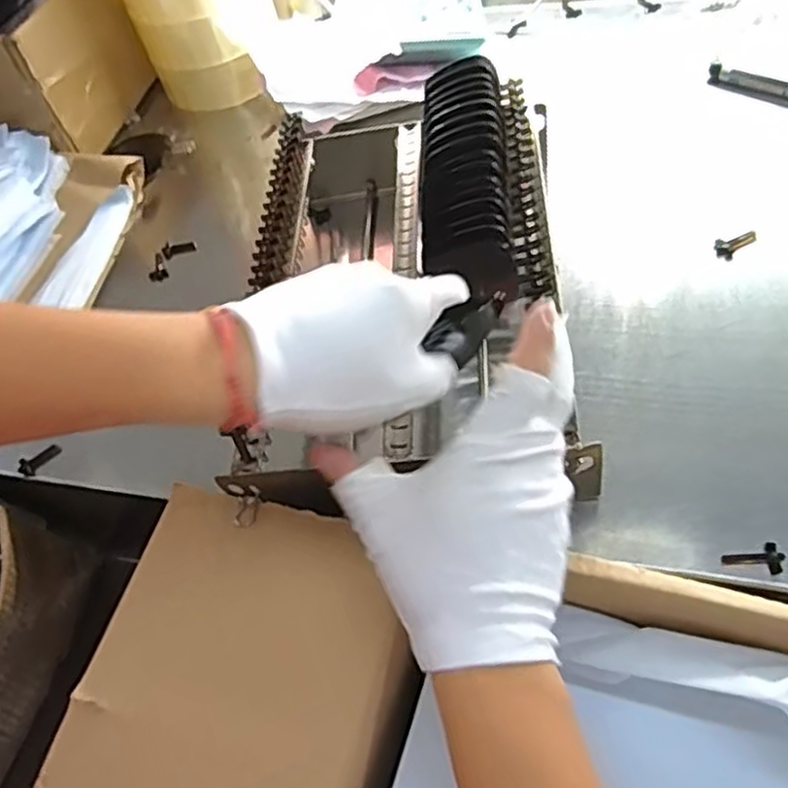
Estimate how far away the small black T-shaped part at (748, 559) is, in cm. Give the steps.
Edges: (720, 556), (783, 569)
Real size ≈ 3.3 cm
Apparent size = √((783 - 720)² + (569 - 556)²) = 64 px
Focal length ≈ 710 px
Depth = focal length × real size / apparent size = 710 × 3.3 / 64 = 36.6 cm
